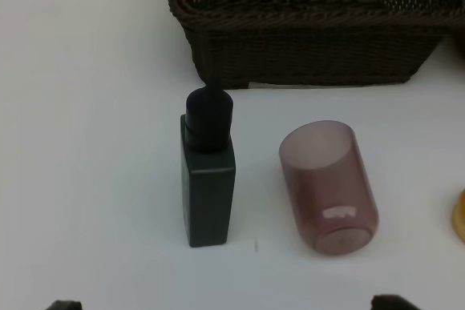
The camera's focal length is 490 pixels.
width check, the purple cup at (329,188) vs 5 cm: is it wider
(yes/no)
Yes.
Along whichever side is longest, how long is the purple cup at (329,188), in centimeters?
11.3
For this image, determine the depth of the dark green pump bottle at (210,175). Use centimeters.
32.5
What distance separates the dark brown basket at (305,48) from the camera, in centimeters?
48.2
